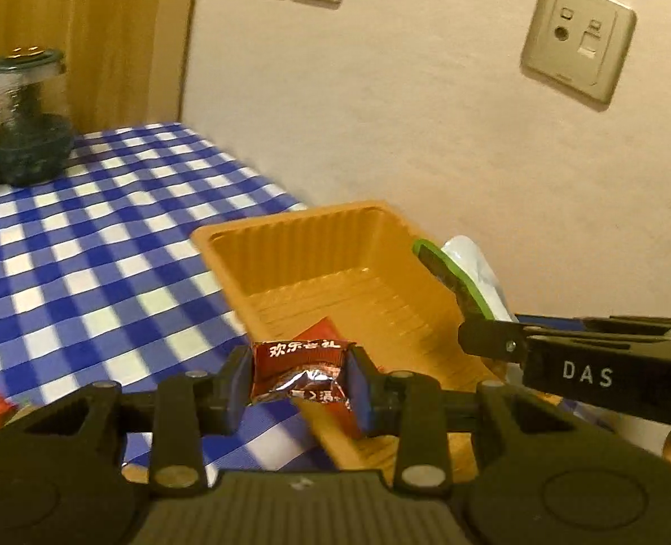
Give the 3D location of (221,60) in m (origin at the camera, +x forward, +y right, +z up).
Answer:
(0.557, -0.166, 0.318)

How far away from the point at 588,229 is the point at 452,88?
0.178 meters

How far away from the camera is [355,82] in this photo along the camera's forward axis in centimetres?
42.4

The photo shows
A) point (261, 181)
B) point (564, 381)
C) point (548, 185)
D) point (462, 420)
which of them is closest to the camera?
point (462, 420)

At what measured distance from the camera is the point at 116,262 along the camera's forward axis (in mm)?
365

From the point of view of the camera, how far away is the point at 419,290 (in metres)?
0.404

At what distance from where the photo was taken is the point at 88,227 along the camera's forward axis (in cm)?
39.4

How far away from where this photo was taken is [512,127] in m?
0.331

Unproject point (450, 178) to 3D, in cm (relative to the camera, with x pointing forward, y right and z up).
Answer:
(39.1, 11.2, 9.0)

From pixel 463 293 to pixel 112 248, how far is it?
335 mm

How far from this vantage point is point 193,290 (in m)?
0.364

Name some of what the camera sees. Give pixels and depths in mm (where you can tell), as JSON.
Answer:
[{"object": "orange plastic tray", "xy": [312, 258], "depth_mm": 405}, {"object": "blue-and-white checked tablecloth", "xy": [47, 247], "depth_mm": 354}, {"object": "glass jar", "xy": [27, 117]}, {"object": "small red snack packet", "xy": [299, 371], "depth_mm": 147}]

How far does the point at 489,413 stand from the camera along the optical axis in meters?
0.083

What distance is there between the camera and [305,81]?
18.48 inches

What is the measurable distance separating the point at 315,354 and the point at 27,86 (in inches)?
18.20

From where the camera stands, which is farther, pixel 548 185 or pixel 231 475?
pixel 548 185

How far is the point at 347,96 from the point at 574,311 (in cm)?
32.3

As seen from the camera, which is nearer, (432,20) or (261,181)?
(432,20)
